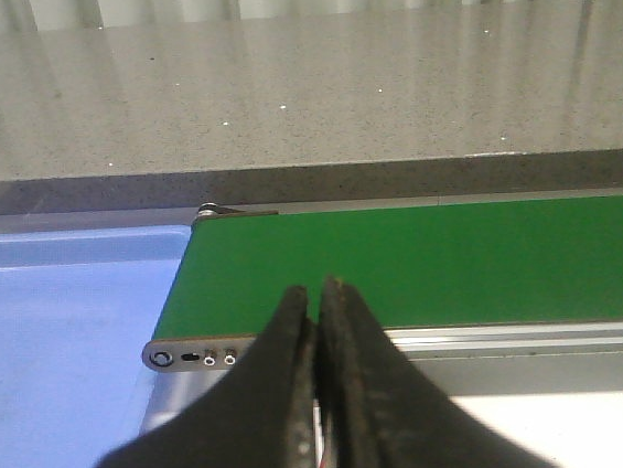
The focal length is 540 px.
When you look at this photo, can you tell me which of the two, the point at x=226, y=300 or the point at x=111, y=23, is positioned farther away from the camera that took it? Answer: point at x=111, y=23
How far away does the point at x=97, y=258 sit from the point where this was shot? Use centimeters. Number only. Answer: 57.3
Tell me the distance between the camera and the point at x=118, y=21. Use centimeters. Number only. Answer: 107.3
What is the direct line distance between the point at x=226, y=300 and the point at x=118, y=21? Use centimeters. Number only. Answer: 88.0
